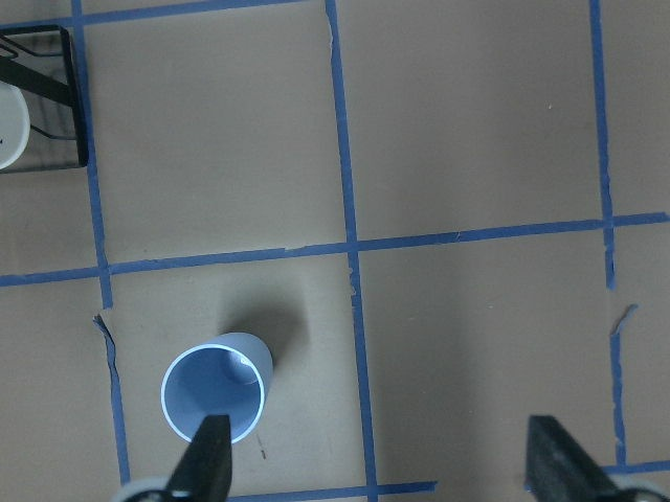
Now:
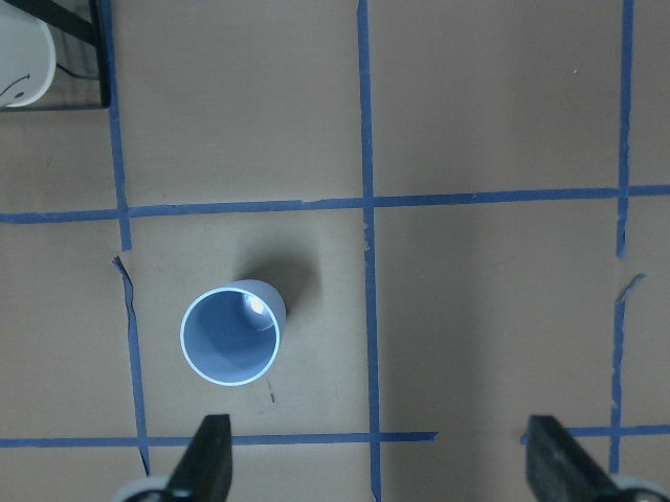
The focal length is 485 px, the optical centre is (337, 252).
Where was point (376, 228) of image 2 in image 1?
[361, 272]
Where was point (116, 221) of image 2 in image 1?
[97, 279]
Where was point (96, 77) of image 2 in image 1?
[73, 137]
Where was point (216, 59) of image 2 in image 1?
[192, 113]
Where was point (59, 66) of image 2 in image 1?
[35, 129]
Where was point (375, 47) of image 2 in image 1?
[349, 94]
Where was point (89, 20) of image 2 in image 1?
[65, 82]
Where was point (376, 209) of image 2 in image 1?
[360, 253]
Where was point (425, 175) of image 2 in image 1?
[407, 216]
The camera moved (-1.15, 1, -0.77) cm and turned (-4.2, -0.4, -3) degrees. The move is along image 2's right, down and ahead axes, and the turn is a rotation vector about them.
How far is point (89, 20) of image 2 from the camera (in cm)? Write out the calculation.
Same point in image 1: (65, 82)
Lens distortion: small
Corrected for the turn = (65, 82) rotated by (4.2, 0.4, 3) degrees = (72, 27)
Parallax in x = 72 - 89 = -17 px
Pixels from centre = 72 - 337 = -265 px
Depth = (focal length · move right - pixels from centre · move ahead) / parallax = (485 · (-1.15) - (-265) · (-0.77)) / (-17) = (-557.75 - 204.05) / (-17) = -761.8 / (-17) = 44.8 cm
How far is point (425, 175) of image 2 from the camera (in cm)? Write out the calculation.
Same point in image 1: (407, 216)
Lens distortion: small
Corrected for the turn = (407, 216) rotated by (4.2, 0.4, 3) degrees = (414, 184)
Parallax in x = 414 - 425 = -11 px
Pixels from centre = 414 - 337 = 77 px
Depth = (focal length · move right - pixels from centre · move ahead) / parallax = (485 · (-1.15) - 77 · (-0.77)) / (-11) = (-557.75 - (-59.29)) / (-11) = -498.46 / (-11) = 45.3 cm
